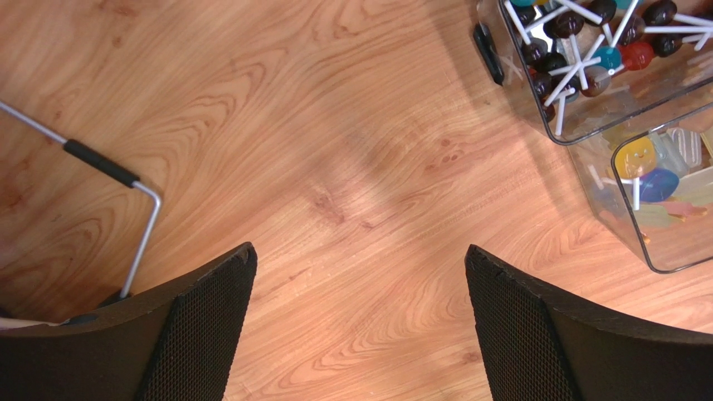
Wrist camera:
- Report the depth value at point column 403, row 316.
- 286 millimeters
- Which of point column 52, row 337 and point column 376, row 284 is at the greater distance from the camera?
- point column 376, row 284
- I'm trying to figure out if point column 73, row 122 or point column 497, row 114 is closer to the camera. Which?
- point column 497, row 114
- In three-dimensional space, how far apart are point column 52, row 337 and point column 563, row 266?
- 277 millimeters
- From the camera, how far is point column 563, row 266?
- 254 millimeters
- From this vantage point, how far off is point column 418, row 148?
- 235 millimeters
